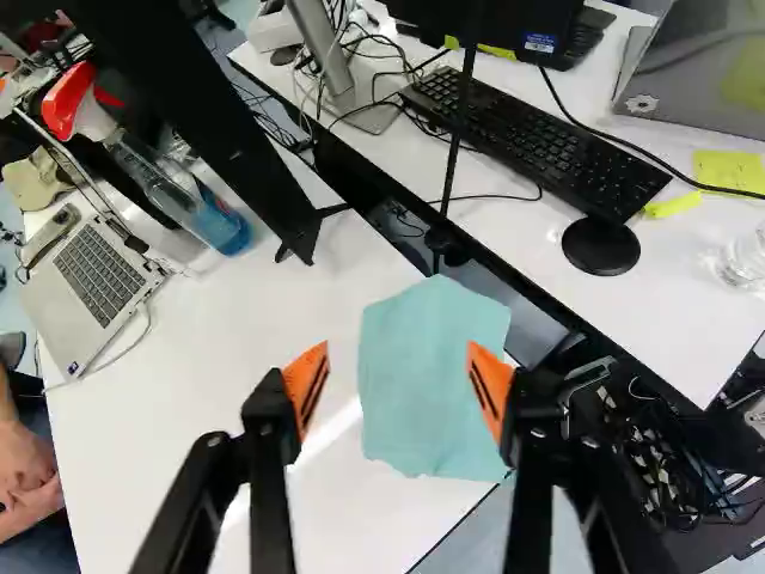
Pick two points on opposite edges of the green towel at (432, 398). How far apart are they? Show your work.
Actual size ≈ 23.3 cm
Edges: (431, 475), (435, 276)
Size in the image = √((435 - 431)² + (475 - 276)²) = 199 px
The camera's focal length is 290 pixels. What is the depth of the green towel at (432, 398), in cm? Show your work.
Depth = focal length · actual size / size in the image = 290 · 23.3 / 199 = 34.0 cm
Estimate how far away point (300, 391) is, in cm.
14.1
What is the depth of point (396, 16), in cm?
41.9
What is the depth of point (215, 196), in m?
0.443
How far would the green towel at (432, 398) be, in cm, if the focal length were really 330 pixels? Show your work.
Depth = focal length · actual size / size in the image = 330 · 23.3 / 199 = 38.6 cm
